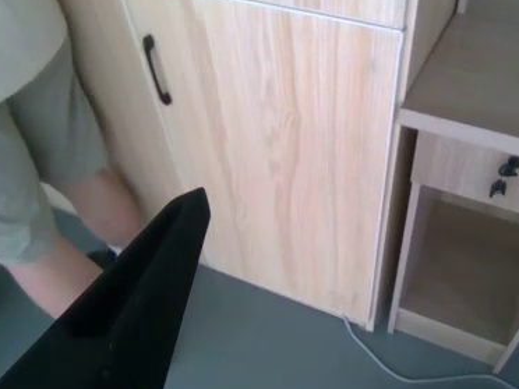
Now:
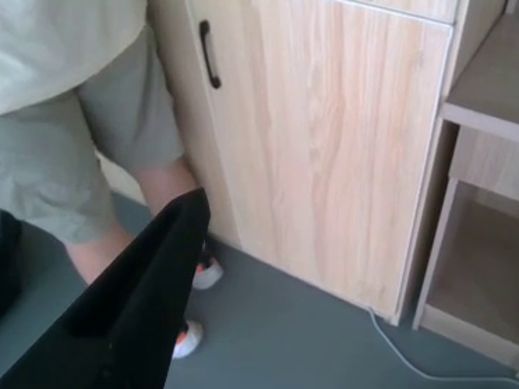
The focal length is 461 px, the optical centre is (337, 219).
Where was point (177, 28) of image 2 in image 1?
[121, 44]
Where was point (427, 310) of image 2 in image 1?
[401, 313]
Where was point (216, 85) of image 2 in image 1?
[167, 101]
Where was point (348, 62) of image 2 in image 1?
[300, 72]
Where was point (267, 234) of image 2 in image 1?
[233, 250]
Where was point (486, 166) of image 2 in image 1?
[447, 170]
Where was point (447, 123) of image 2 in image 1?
[404, 129]
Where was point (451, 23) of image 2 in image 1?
[401, 28]
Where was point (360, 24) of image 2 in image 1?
[309, 33]
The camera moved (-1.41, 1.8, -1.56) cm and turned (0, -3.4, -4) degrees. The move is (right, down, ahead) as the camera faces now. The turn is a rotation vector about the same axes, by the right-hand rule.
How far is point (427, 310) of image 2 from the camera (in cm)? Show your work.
In image 1: (401, 313)
Lens distortion: small
Corrected for the turn = (401, 313) rotated by (0, 3.4, 4) degrees = (422, 319)
Disparity in y = 319 - 310 = 9 px, too small to triangulate
Depth by eye ≈ 102.4 cm
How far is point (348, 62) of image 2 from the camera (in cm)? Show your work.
In image 1: (300, 72)
Lens distortion: small
Corrected for the turn = (300, 72) rotated by (0, 3.4, 4) degrees = (338, 71)
Disparity in x = 338 - 348 = -10 px
Pixels from centre = 338 - 337 = 1 px
Depth = (focal length · move right - pixels from centre · move ahead) / disparity = (461 · (-1.41) - 1 · (-1.56)) / (-10) = (-650.01 - (-1.56)) / (-10) = -648.45 / (-10) = 64.8 cm
